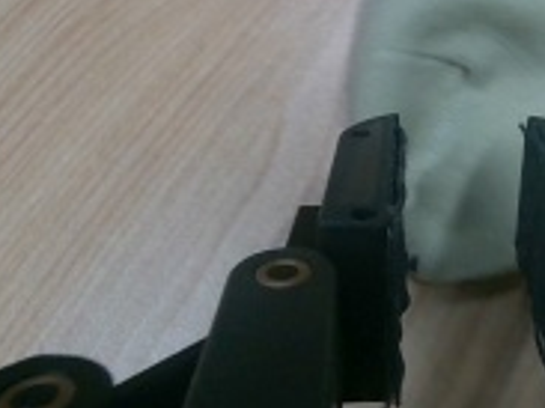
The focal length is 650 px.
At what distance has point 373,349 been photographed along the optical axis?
7.8cm

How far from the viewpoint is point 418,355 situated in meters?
0.110

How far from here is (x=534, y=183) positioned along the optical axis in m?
0.083

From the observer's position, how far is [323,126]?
127 mm

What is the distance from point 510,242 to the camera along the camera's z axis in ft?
0.305

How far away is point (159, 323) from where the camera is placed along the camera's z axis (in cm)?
12.6

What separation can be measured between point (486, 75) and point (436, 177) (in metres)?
0.020

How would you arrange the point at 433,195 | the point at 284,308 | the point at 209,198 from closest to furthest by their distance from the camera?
the point at 284,308, the point at 433,195, the point at 209,198

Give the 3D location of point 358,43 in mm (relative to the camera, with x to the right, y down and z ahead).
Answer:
(17, -32, 127)

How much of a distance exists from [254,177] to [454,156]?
44 mm

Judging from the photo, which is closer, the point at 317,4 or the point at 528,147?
the point at 528,147

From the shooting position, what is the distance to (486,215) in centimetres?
9.4

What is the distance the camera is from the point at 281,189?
126 millimetres

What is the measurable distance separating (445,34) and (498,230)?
0.115 feet

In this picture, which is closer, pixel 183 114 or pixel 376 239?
pixel 376 239

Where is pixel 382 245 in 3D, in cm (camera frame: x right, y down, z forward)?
(1.3, 0.5, 7.3)

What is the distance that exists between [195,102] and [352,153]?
0.057 metres

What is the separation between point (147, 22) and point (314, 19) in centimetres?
3.7

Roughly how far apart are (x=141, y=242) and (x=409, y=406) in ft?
0.193

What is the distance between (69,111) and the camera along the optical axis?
145 millimetres

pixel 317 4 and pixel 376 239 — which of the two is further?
pixel 317 4

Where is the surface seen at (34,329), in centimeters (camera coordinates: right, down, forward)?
(-4.3, 2.3, 13.3)

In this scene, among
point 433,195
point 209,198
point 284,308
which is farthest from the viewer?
point 209,198
